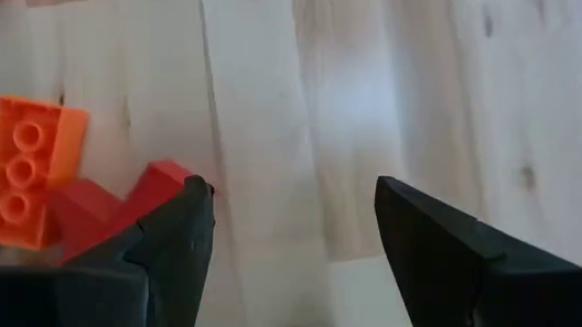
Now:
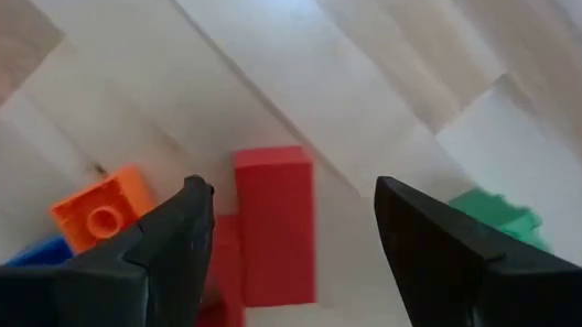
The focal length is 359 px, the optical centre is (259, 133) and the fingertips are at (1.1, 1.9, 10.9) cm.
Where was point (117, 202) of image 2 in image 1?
[50, 128]
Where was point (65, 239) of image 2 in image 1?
out of view
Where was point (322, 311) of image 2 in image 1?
out of view
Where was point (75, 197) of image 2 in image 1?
[22, 101]
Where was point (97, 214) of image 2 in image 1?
[29, 126]
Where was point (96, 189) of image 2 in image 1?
[41, 107]
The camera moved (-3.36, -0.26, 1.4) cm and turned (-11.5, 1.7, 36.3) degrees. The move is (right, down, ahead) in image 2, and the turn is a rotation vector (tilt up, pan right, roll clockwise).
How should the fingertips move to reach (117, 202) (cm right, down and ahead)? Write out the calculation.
Match in image 1: (50, 128)
Lens distortion: small
With the camera's turn undone = (50, 128) rotated by (11.5, -1.7, -36.3) degrees = (55, 189)
Shift in x = 55 - 117 = -62 px
Pixels from centre = 55 - 259 = -204 px
Depth = (focal length × move right - pixels from centre × move ahead) / shift = (359 × (-3.36) - (-204) × 1.4) / (-62) = (-1206.24 - (-285.6)) / (-62) = -920.64 / (-62) = 14.8 cm
Right of the camera = (x - centre x) × depth / focal length = (117 - 259) × 14.8 / 359 = -5.9 cm
Down from the camera = (y - centre y) × depth / focal length = (202 - 133) × 14.8 / 359 = 2.8 cm
From the fingertips = (right, down, depth) - fingertips = (-5.9, 2.8, 14.8) - (1.1, 1.9, 10.9) = (-7.0, 0.9, 3.9) cm
Would closing now pinch that exact spot? no
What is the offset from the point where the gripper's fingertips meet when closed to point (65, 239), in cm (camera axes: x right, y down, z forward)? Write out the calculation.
Match in image 1: out of view, so can't triangulate
Depth ≈ 14.5 cm
Right of the camera = (x - centre x) × depth / focal length = (65 - 259) × 14.5 / 359 = -7.8 cm
Down from the camera = (y - centre y) × depth / focal length = (239 - 133) × 14.5 / 359 = 4.3 cm
From the fingertips = (right, down, depth) - fingertips = (-7.8, 4.3, 14.5) - (1.1, 1.9, 10.9) = (-8.9, 2.4, 3.6) cm
Would closing now pinch that exact spot? no
